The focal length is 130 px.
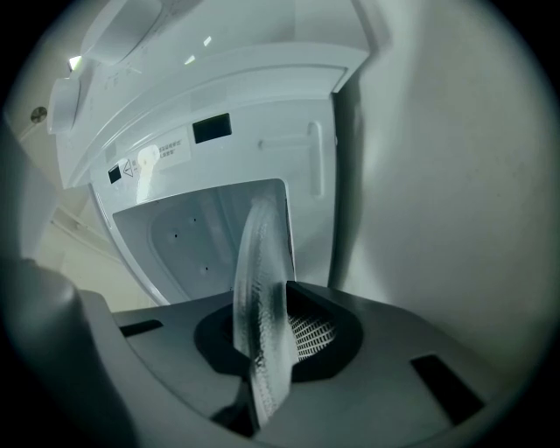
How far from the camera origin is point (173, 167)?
0.209ft

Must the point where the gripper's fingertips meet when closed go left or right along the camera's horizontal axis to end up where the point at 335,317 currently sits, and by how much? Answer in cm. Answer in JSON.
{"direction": "right", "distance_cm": 3.5}

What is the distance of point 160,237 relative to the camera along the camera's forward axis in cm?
15.5

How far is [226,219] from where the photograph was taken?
1.201 feet

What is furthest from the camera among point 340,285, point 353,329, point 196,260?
point 196,260

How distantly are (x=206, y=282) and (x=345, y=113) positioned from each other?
35.4cm

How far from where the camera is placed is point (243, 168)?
6.7 centimetres

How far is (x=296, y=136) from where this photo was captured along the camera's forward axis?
2.38 inches

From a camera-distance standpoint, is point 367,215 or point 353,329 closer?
point 353,329

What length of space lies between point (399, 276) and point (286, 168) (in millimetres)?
81

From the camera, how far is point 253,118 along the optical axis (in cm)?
5.6

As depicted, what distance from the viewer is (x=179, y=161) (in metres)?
0.06

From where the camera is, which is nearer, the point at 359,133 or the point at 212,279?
the point at 359,133

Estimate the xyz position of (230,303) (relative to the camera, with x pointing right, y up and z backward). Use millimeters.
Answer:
(-31, -49, -69)

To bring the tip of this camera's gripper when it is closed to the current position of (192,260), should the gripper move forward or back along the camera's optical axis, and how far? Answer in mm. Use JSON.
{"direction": "forward", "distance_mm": 127}

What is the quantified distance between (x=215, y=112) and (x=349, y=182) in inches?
3.71

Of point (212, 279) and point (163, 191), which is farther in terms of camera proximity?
point (212, 279)

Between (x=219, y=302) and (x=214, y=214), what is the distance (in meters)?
0.30

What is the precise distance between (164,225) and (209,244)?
0.15 meters

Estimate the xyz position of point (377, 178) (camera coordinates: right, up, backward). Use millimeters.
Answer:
(51, 23, -59)

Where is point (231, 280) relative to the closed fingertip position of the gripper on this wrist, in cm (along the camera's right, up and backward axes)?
(-13.9, -12.0, -24.2)

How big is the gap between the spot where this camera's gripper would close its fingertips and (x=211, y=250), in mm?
268

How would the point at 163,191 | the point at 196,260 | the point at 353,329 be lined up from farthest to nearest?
the point at 196,260 > the point at 163,191 > the point at 353,329

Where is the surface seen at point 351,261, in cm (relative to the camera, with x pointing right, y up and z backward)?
(5.7, -3.3, -9.8)

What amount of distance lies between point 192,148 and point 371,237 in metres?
0.12

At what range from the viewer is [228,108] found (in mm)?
52

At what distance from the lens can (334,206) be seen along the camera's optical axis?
0.08m
